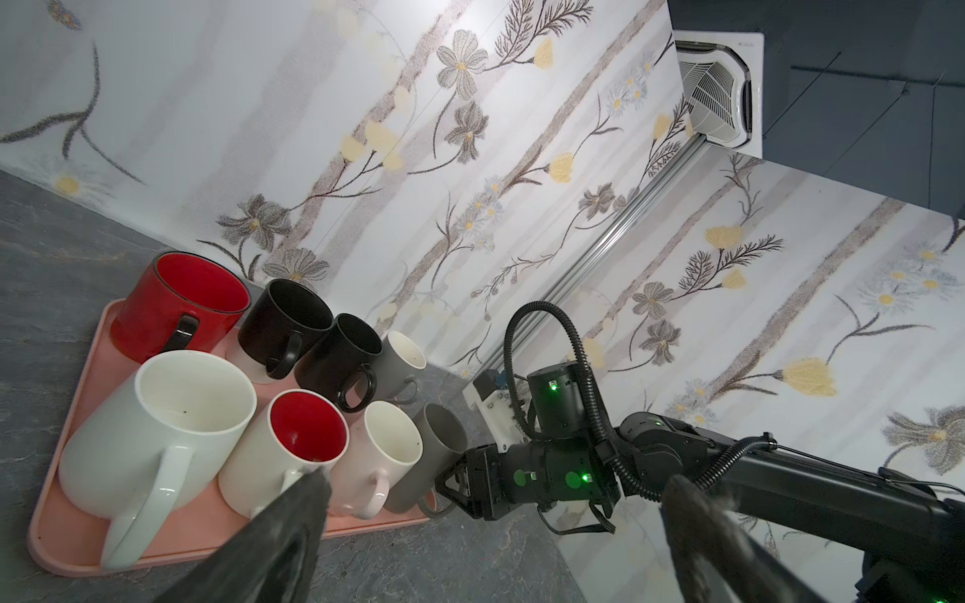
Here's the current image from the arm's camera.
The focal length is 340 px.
- I want to know how far the handle @ x=132, y=532 is from the camera. (Unit: cm) Just the number.
= 20.5
- To get the tool pointing straight at the handle @ x=132, y=532, which way do I go and by how much? (Unit: cm)
= left by 21.9; down by 12.4
- tcp to the red mug @ x=162, y=317 along the approach axis, how far
(Unit: cm) Just the number.
= 21.8
- Is the target, the red mug @ x=162, y=317, left or right of where the fingers are?
= left
